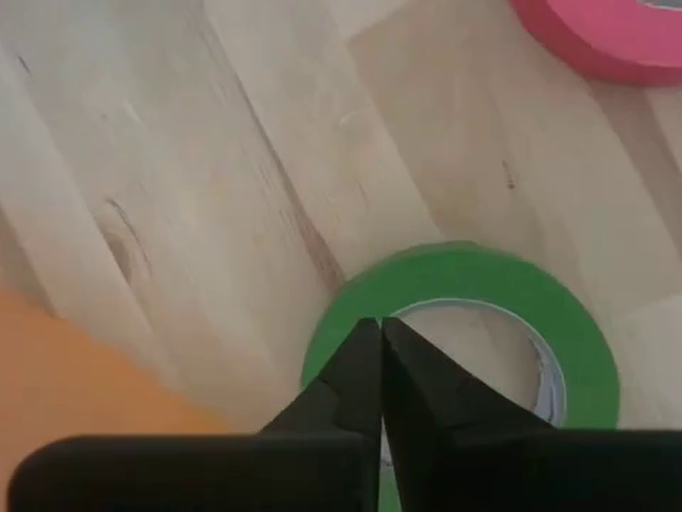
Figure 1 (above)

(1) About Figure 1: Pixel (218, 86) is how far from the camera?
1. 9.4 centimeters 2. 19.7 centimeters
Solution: 2
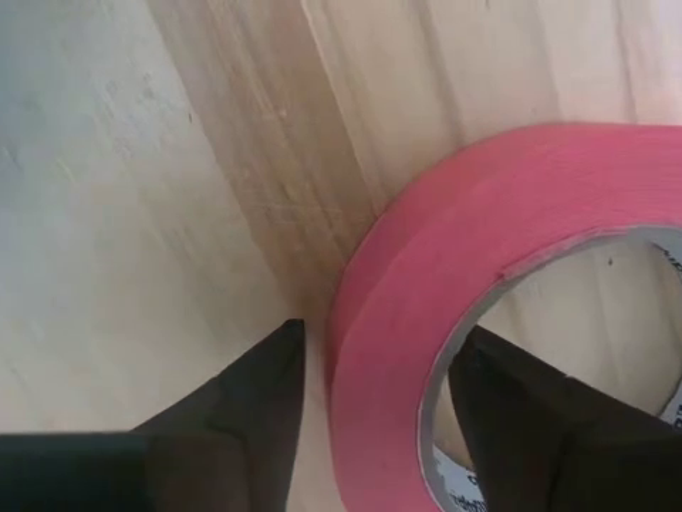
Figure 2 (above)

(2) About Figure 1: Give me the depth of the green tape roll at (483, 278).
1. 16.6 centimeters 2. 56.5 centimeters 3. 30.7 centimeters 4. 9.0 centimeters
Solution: 1
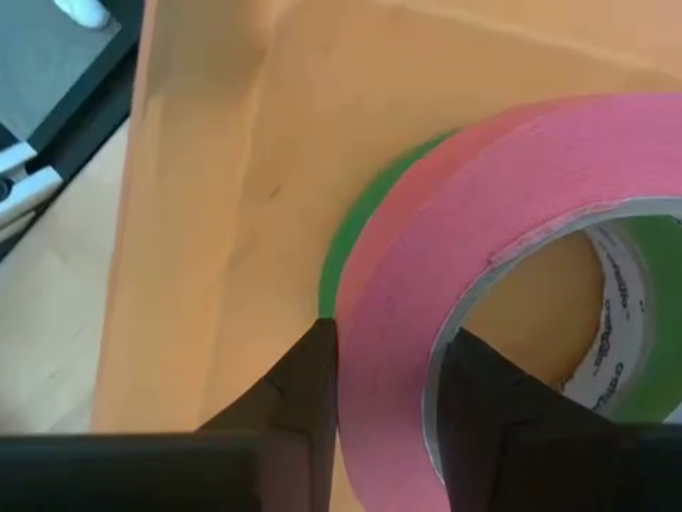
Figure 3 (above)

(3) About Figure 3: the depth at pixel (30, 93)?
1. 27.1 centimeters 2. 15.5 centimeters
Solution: 2
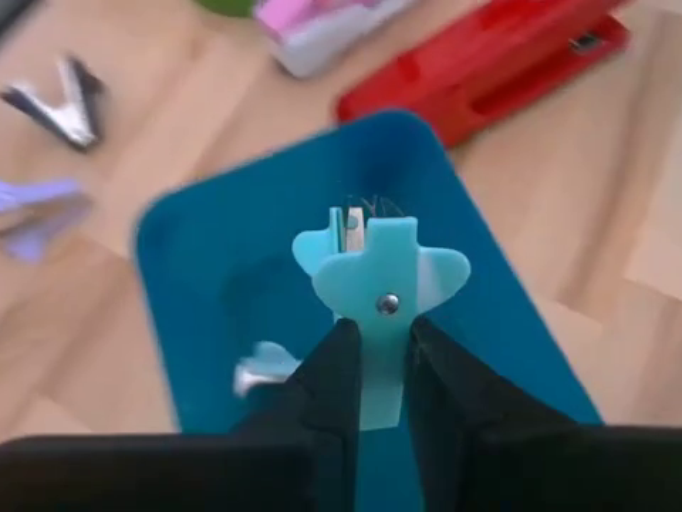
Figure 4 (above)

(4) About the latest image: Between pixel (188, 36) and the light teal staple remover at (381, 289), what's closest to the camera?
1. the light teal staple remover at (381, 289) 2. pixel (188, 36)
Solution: 1
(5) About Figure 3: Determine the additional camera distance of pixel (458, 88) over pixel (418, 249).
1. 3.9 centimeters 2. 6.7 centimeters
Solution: 2
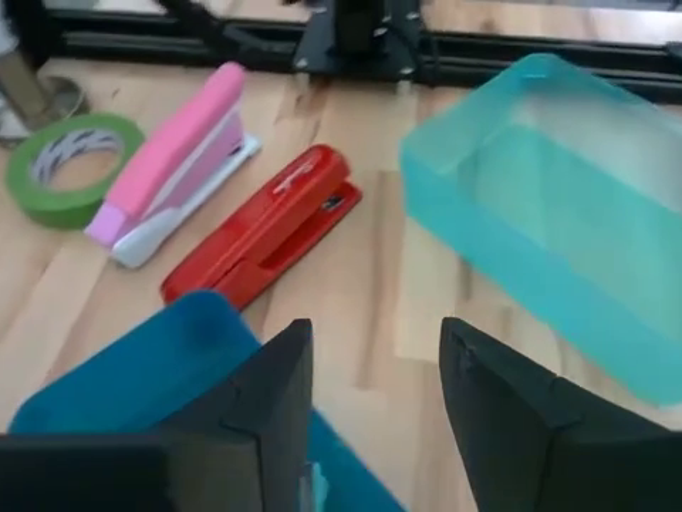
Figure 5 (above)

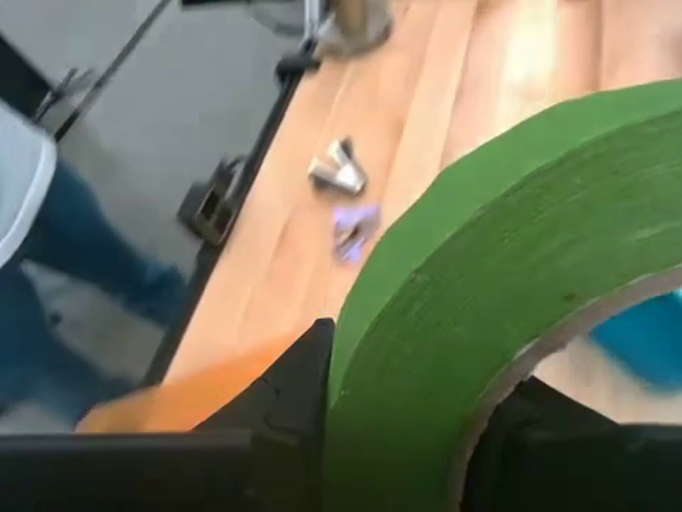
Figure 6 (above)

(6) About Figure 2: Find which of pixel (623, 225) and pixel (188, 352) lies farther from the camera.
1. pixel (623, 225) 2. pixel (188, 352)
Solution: 2
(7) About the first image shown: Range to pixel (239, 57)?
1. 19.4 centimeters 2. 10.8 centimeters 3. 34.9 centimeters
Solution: 1
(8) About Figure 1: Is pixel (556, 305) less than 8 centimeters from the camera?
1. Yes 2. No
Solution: 2
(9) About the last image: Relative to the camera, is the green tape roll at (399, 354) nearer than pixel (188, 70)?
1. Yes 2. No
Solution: 1
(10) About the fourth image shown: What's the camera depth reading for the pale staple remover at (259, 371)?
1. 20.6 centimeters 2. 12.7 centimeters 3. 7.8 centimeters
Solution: 1
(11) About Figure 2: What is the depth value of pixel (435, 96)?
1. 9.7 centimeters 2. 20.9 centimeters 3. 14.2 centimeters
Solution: 1
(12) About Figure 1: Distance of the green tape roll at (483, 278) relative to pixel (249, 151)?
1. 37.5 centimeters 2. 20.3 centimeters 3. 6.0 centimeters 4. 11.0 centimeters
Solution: 4
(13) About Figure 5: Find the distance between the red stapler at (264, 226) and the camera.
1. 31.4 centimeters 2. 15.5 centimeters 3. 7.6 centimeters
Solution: 1
